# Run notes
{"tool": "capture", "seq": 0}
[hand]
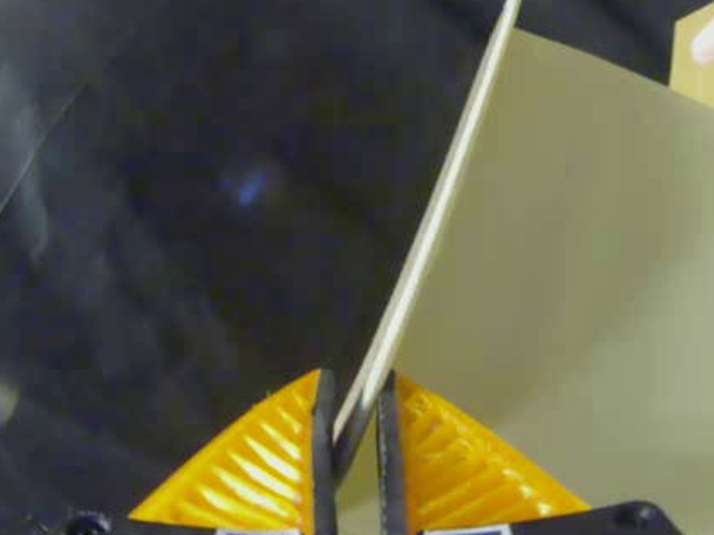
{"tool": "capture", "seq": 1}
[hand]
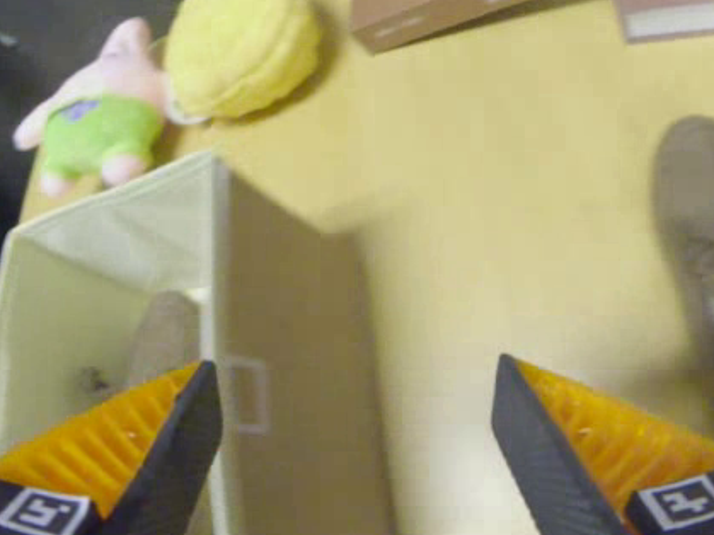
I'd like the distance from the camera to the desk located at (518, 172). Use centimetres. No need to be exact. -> 39
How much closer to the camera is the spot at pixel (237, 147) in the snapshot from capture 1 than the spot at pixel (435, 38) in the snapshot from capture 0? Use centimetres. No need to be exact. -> 14
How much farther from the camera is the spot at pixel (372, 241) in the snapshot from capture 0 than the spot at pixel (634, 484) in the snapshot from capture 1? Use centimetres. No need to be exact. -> 56
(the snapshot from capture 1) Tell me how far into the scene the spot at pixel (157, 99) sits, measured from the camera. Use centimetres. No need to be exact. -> 55
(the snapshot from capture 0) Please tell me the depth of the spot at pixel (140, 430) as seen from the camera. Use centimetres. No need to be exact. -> 55
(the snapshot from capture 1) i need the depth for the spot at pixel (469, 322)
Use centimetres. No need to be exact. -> 37
